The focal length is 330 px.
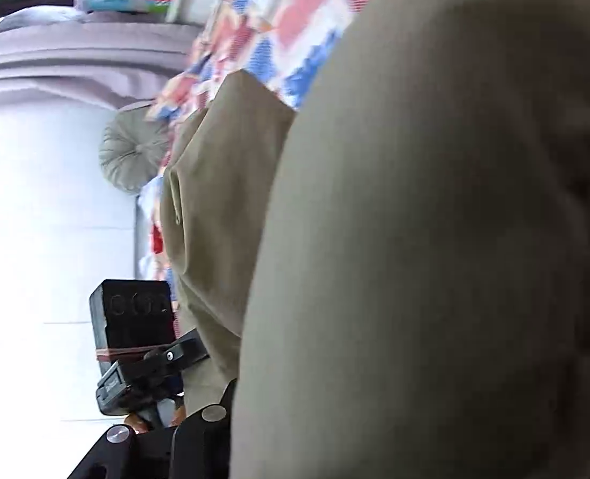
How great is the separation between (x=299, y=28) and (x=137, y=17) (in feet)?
3.844

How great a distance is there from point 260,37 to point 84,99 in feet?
3.144

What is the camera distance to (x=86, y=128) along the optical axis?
119.1 cm

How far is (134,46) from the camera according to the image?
3.302 ft

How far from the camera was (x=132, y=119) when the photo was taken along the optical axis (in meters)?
1.134

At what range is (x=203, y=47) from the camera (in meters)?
0.797

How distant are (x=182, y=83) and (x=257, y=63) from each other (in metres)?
0.513

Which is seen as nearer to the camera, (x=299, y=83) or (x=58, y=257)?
(x=299, y=83)

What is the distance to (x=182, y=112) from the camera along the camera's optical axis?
964 millimetres

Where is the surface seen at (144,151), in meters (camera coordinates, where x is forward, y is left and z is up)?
(1.181, 0.599, 0.352)

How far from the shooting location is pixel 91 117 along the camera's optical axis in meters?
1.210

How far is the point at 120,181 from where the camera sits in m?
1.163

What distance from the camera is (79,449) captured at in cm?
88.3

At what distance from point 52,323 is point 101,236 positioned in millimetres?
397

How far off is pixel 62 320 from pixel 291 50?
1.194 metres

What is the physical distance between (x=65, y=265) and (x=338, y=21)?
124.4 cm

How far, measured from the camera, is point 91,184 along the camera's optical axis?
116.5cm

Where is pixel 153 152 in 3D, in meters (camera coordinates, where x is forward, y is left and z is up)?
(1.180, 0.557, 0.343)

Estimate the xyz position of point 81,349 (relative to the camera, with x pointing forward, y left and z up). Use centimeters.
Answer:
(101.2, 82.7, -38.7)
